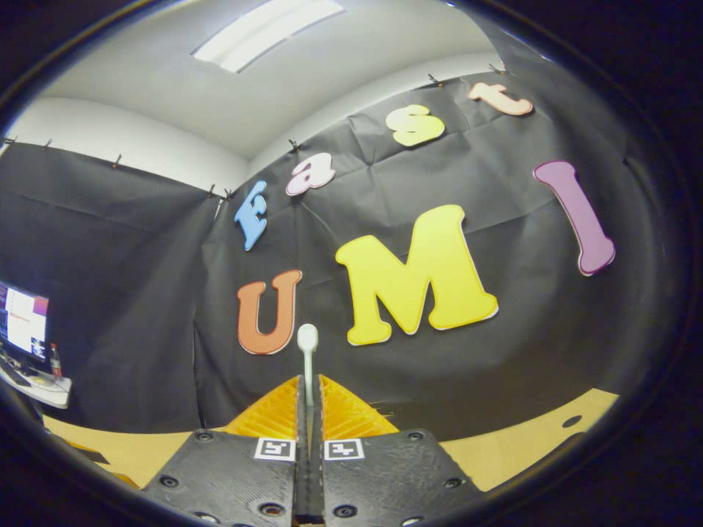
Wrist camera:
- Check: the spot at pixel (184,201) nearer than 80 in to camera? Return a boolean.
- True
- Determine whether the spot at pixel (245,234) is positioned at a distance of less than 20 in from the camera. Return a boolean.
- False
- Tell me the distance between the spot at pixel (245,234) and the spot at pixel (153,380).
- 37.9 in.
- the depth at the spot at pixel (215,350)?
- 32.4 in.
- Which of these two is further from the camera: the spot at pixel (209,326), the spot at pixel (247,100)?
- The spot at pixel (247,100).
- Find the depth of the spot at pixel (153,380).
- 25.7 in.
